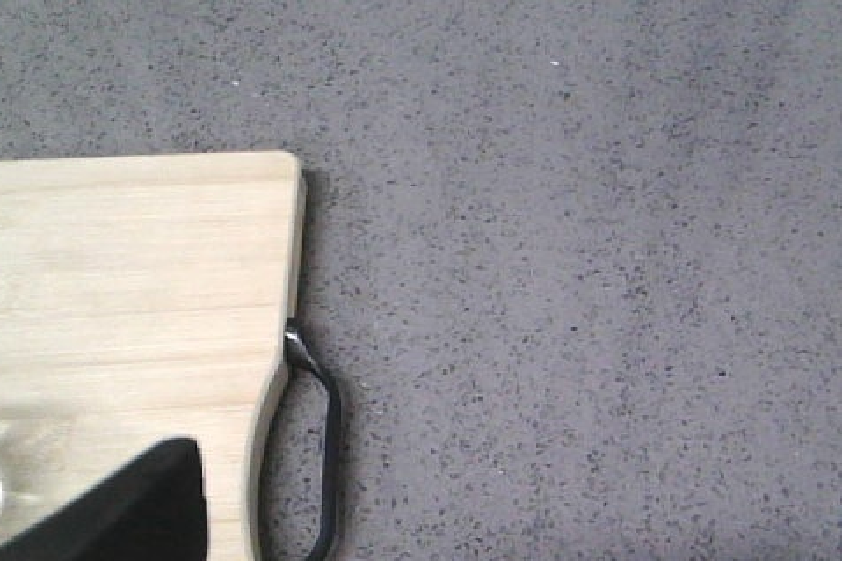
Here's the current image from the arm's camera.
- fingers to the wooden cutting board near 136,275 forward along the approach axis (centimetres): 20.9
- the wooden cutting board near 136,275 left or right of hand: left
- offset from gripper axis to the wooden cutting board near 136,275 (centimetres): left: 15.1; down: 4.9
